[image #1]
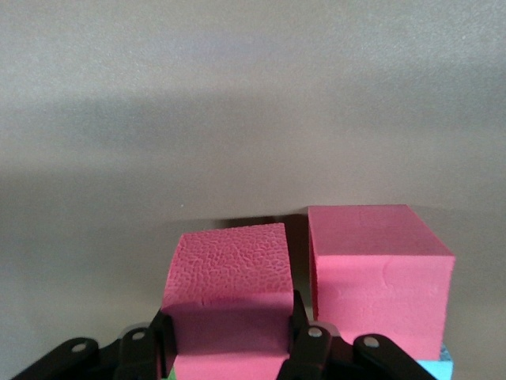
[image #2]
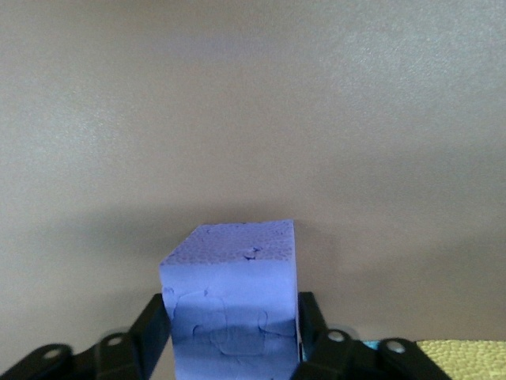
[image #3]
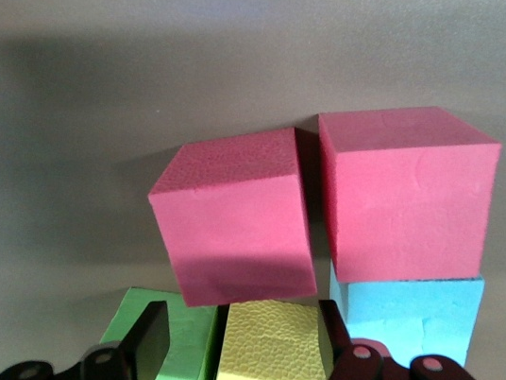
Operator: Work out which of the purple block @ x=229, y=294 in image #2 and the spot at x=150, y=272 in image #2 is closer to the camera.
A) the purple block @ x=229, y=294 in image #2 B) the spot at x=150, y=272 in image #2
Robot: A)
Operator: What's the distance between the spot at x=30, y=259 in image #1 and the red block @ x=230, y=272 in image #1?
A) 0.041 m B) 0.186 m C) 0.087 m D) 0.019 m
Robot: B)
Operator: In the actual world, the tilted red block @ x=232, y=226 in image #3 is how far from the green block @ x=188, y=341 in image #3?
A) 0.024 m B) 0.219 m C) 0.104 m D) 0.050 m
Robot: C)
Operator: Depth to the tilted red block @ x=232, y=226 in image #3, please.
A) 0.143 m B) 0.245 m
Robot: A)
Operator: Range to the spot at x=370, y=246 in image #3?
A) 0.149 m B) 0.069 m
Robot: A)
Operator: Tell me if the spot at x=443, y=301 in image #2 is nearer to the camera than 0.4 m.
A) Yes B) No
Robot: A)
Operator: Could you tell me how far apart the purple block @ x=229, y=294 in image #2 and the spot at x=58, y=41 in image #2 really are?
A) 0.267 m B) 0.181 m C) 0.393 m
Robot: B)
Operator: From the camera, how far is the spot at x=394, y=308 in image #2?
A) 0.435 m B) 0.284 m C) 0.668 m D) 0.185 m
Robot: D)
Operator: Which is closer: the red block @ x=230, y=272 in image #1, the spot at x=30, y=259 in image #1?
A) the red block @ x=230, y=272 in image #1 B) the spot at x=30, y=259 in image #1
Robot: A)
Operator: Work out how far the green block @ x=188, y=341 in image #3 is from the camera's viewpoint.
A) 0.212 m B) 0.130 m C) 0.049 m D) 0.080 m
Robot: A)
